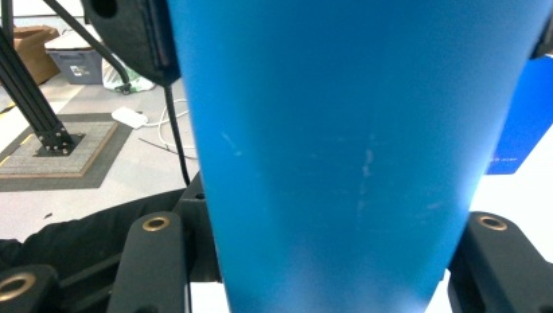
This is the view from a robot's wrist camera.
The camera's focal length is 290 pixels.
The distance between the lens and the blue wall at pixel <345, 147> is 4.3 centimeters.
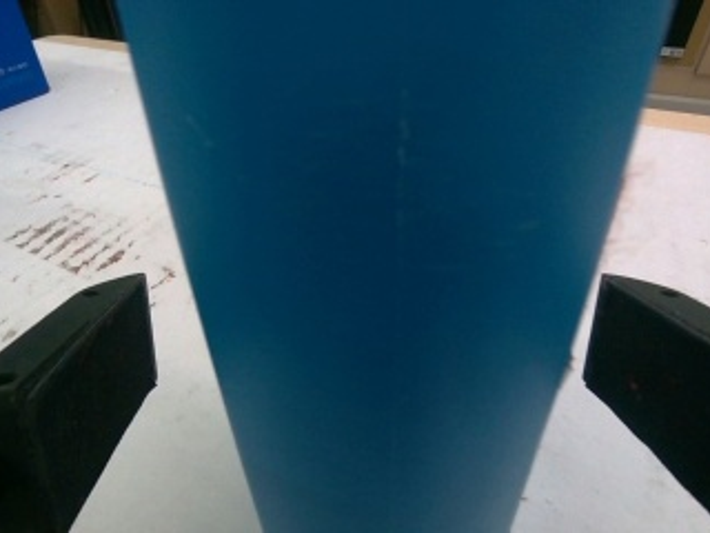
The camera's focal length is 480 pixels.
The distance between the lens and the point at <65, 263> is 22.4 centimeters.
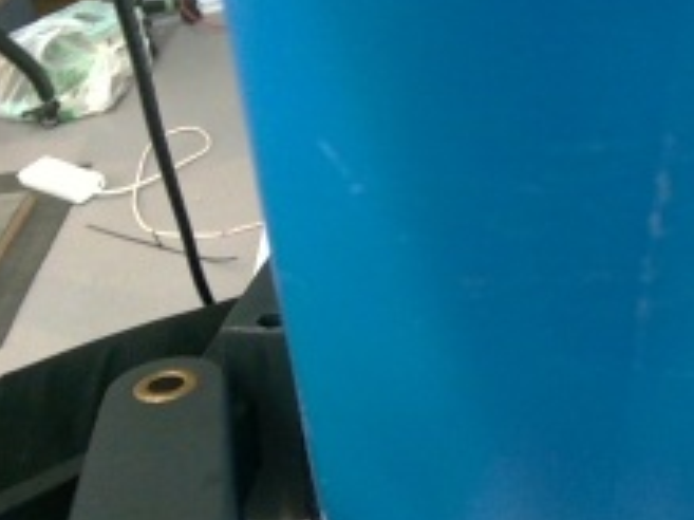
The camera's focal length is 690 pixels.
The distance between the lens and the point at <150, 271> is 151.9 centimeters.
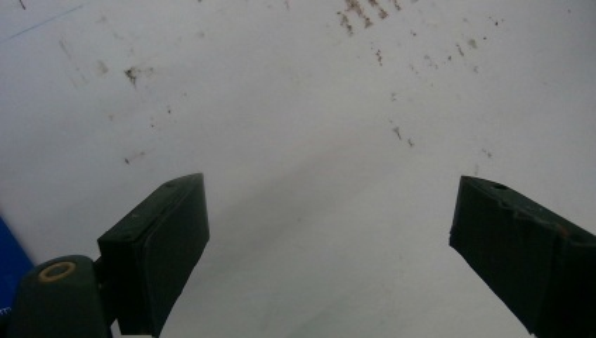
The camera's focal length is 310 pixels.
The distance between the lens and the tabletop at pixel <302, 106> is 16.6 centimeters.
